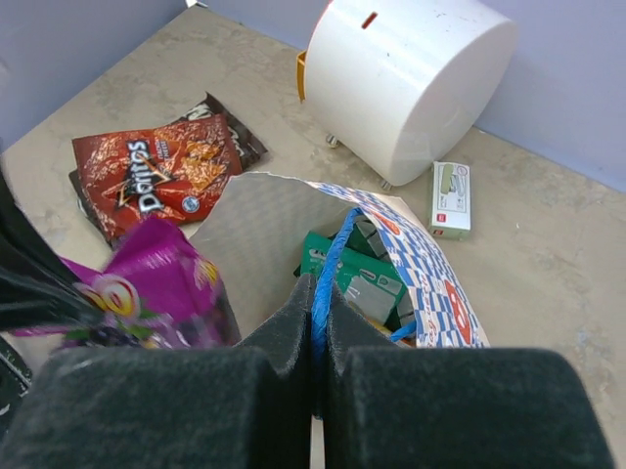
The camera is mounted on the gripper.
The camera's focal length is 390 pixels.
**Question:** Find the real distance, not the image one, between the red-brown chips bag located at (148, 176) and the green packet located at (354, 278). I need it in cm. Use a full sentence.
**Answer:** distance from the red-brown chips bag located at (148, 176) to the green packet located at (354, 278) is roughly 35.6 centimeters

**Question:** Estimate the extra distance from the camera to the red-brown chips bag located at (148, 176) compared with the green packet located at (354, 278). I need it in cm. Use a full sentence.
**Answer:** The distance from the camera to the red-brown chips bag located at (148, 176) minus the distance to the green packet located at (354, 278) comes out to 12.0 centimeters.

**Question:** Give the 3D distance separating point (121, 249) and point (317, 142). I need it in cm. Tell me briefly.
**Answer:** The distance separating point (121, 249) and point (317, 142) is roughly 48.6 centimeters.

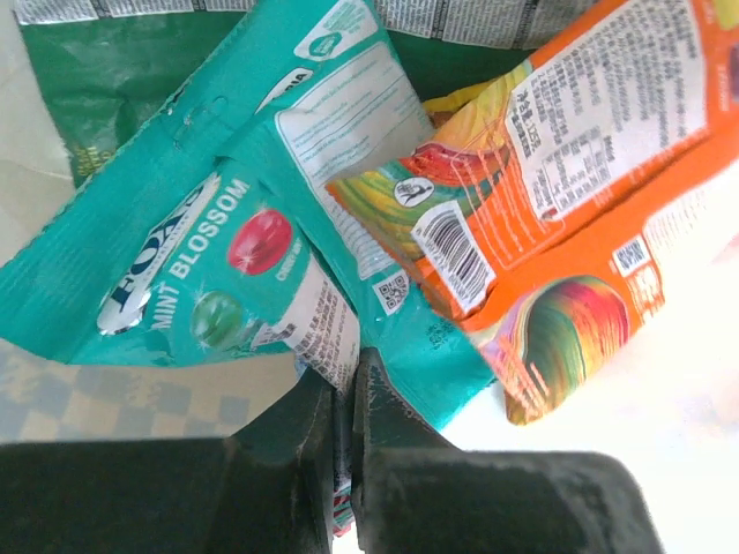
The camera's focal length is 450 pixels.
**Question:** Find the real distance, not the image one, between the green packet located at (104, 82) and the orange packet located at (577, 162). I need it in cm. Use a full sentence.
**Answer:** distance from the green packet located at (104, 82) to the orange packet located at (577, 162) is roughly 15.6 centimeters

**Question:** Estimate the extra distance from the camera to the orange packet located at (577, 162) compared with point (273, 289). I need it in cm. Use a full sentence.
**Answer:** The distance from the camera to the orange packet located at (577, 162) minus the distance to point (273, 289) comes out to 3.0 centimeters.

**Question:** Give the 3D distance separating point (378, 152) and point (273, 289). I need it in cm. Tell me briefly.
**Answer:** The distance separating point (378, 152) and point (273, 289) is roughly 5.5 centimeters.

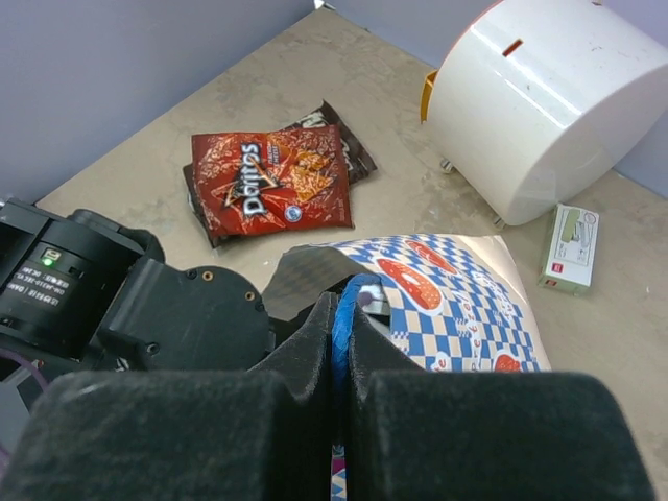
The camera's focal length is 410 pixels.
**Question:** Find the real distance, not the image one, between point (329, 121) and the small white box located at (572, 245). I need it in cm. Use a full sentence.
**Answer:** distance from point (329, 121) to the small white box located at (572, 245) is roughly 41.9 centimeters

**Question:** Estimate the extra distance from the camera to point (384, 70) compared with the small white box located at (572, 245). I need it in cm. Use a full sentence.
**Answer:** The distance from the camera to point (384, 70) minus the distance to the small white box located at (572, 245) comes out to 24.2 centimeters.

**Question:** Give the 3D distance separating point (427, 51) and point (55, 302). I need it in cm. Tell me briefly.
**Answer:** The distance separating point (427, 51) and point (55, 302) is roughly 75.9 centimeters.

